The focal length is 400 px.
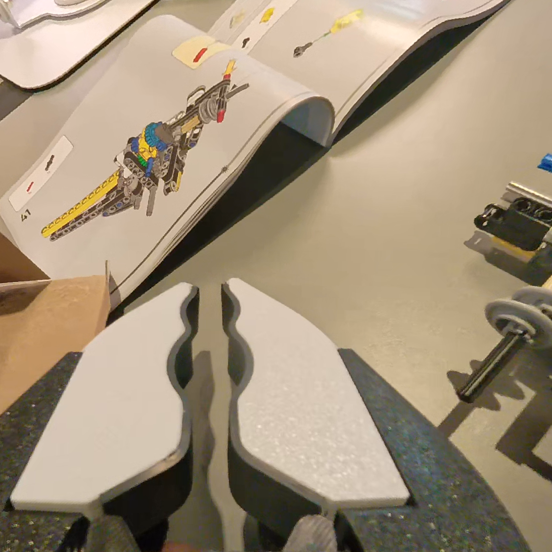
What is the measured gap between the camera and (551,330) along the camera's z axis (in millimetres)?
116

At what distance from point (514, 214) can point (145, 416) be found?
14.6 centimetres

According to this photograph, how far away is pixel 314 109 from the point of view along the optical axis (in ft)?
0.688

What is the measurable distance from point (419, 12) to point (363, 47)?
0.044 meters

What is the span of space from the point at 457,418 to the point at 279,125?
0.567ft

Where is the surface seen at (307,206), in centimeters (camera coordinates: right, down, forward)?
(1.3, -3.3, 20.5)

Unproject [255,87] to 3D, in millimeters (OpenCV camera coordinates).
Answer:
(-12, -86, 196)

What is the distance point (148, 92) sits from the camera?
0.220 meters

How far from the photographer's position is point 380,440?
7.4cm

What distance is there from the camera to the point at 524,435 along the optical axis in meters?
0.141

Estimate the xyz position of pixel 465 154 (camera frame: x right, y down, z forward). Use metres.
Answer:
(0.084, -0.054, 0.207)

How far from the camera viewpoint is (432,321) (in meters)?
0.165

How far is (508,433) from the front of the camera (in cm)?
14.1

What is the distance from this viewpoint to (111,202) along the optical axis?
0.206m

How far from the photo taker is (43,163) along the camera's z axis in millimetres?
235
